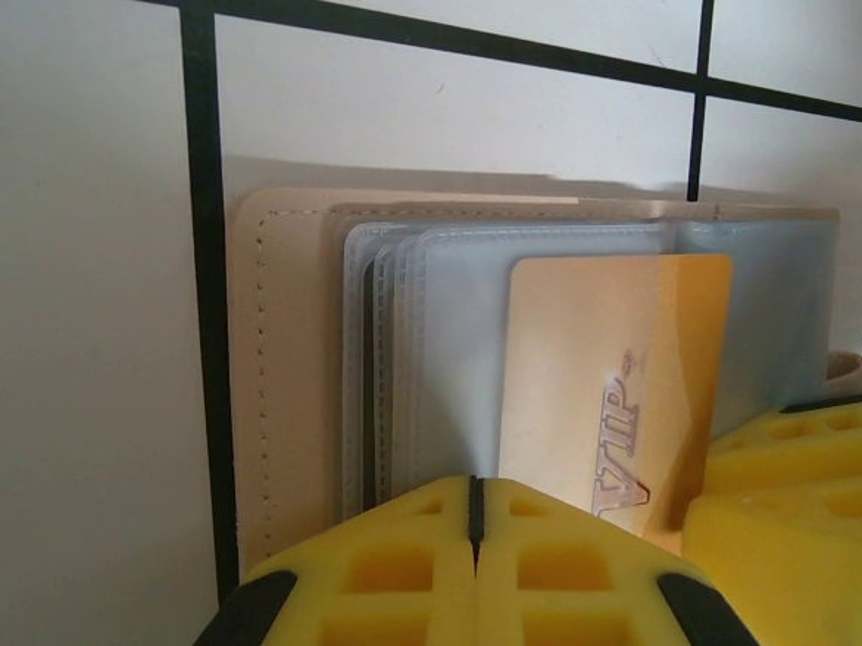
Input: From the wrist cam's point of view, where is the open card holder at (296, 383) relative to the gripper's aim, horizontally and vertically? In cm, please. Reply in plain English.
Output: Slide 2.6cm to the left and 2.4cm up.
